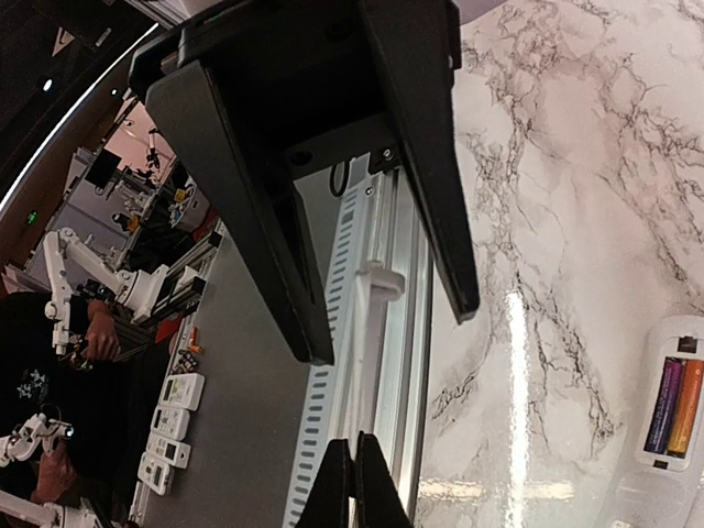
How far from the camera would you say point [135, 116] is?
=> ~307.4 centimeters
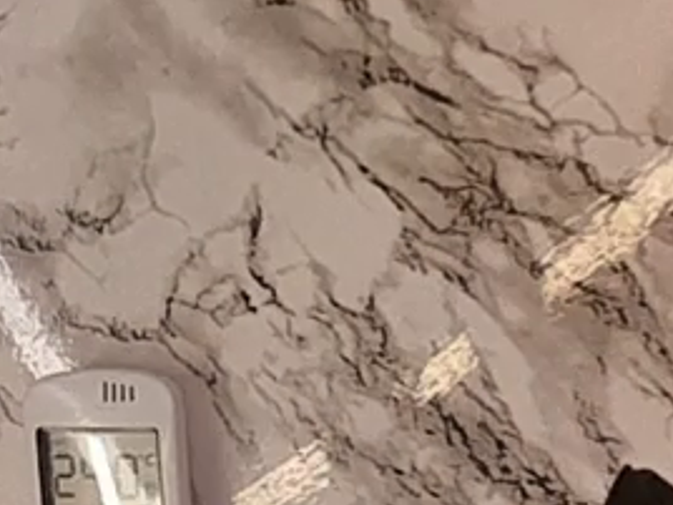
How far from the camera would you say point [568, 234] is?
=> ~22.0 centimeters
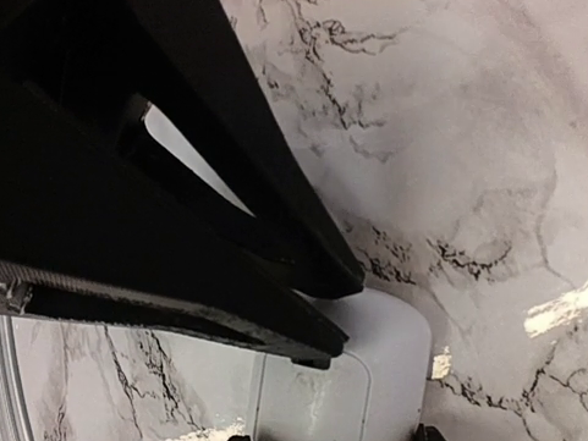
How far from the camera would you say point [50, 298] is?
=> ~7.5 centimeters
